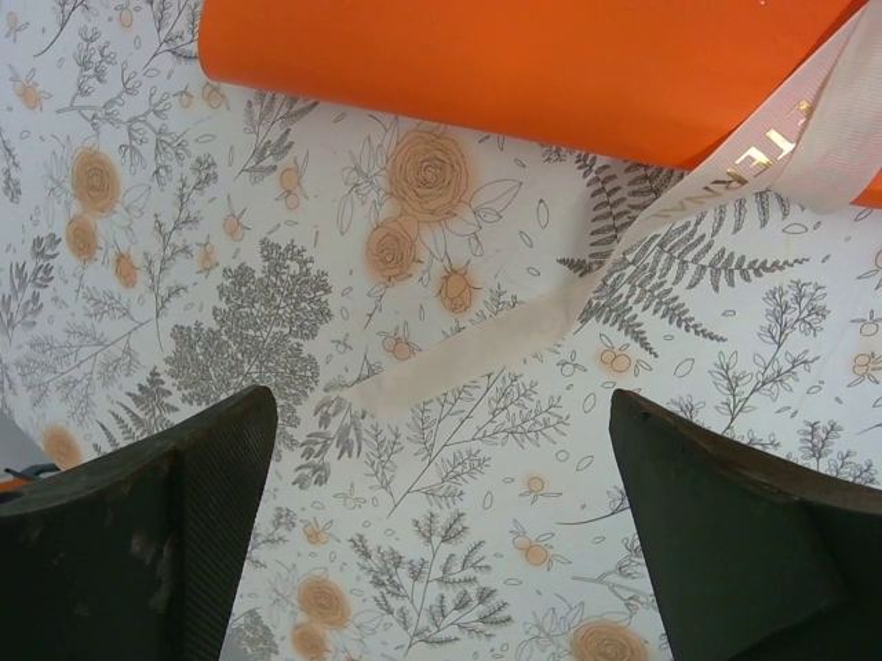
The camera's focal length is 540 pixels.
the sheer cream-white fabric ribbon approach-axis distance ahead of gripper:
7.0 centimetres
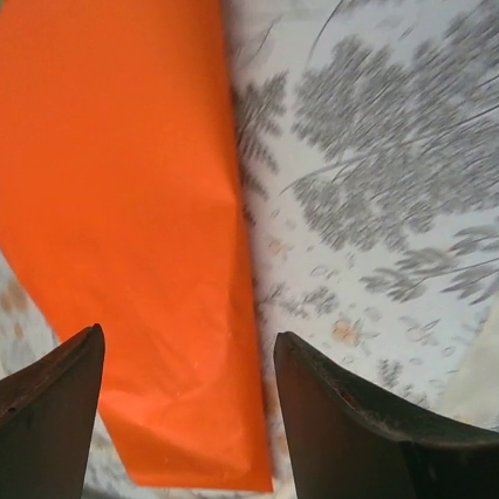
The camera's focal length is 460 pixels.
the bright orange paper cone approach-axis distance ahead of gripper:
18.1 centimetres
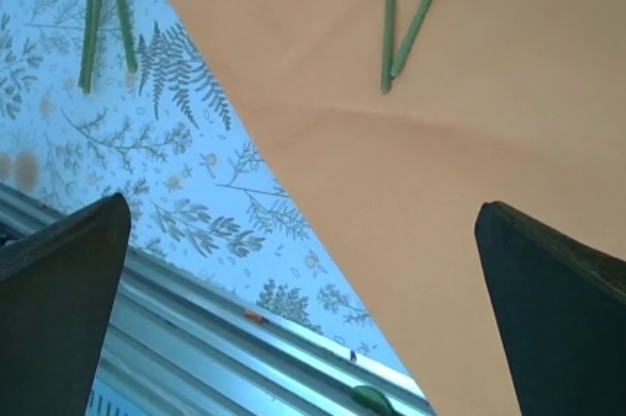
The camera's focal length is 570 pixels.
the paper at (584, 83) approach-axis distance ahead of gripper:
12.6 centimetres
